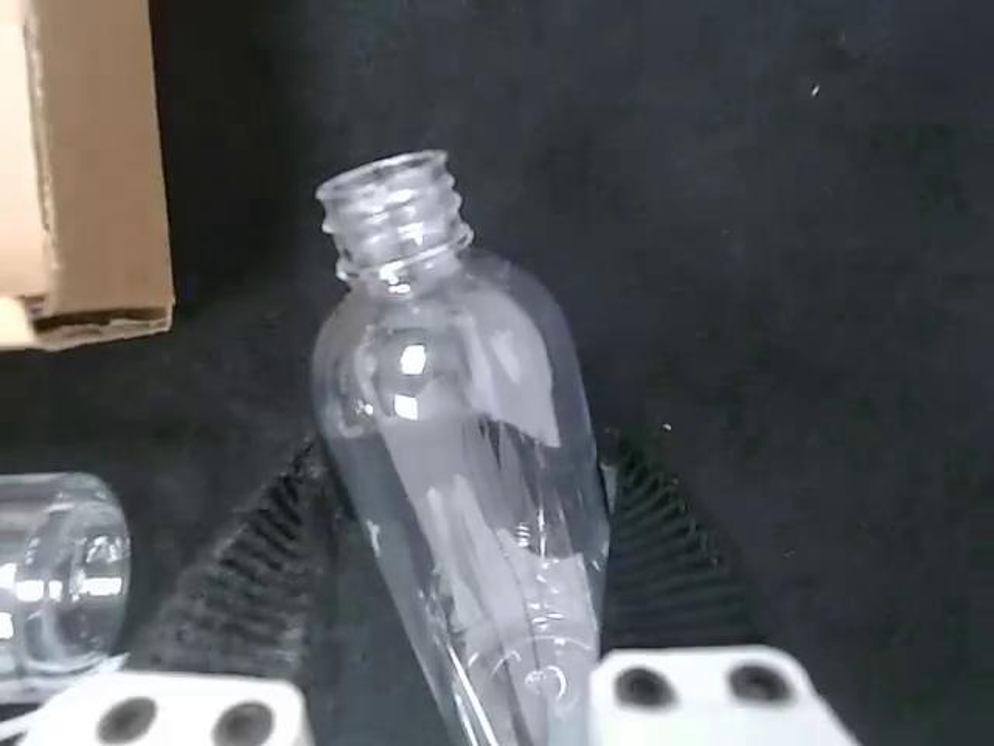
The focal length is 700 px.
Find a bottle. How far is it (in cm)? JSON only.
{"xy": [451, 400], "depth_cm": 11.8}
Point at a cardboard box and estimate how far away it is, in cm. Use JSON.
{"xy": [84, 237], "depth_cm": 10.7}
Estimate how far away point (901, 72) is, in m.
0.149
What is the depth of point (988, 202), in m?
0.152
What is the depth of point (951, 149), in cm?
15.1
